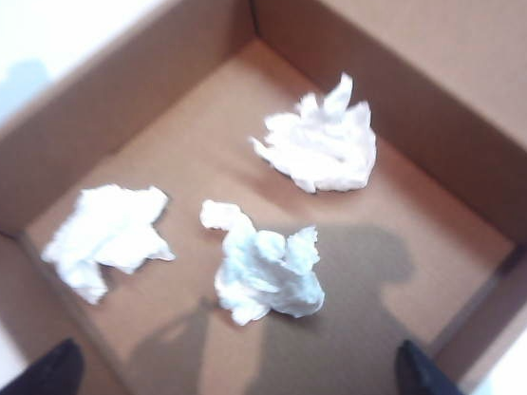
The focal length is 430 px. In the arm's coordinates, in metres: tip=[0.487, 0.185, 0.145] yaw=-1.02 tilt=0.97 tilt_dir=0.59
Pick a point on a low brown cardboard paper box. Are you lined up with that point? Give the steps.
Low brown cardboard paper box: at (446, 254)
Where the gripper would land if lowered straight down: (277, 368)
Error right in the picture ≈ 0.082 m
Error up in the picture ≈ 0.053 m
Picture right, in the arm's axes = (cos(yaw), sin(yaw)) = (cos(-1.02), sin(-1.02)) = (0.523, -0.852)
Picture up, in the arm's axes = (-sin(yaw), cos(yaw)) = (0.852, 0.523)
Move = error right · picture right + error up · picture up = 0.082 · (0.523, -0.852) + 0.053 · (0.852, 0.523) = (0.088, -0.042) m
Target = tip + move = (0.487, 0.185) + (0.088, -0.042) = (0.575, 0.143) m
Length of the move = √(0.088² + (-0.042)²) = 0.098 m
Lined up (within 0.02 m)? 0.098 ≥ 0.02, so no
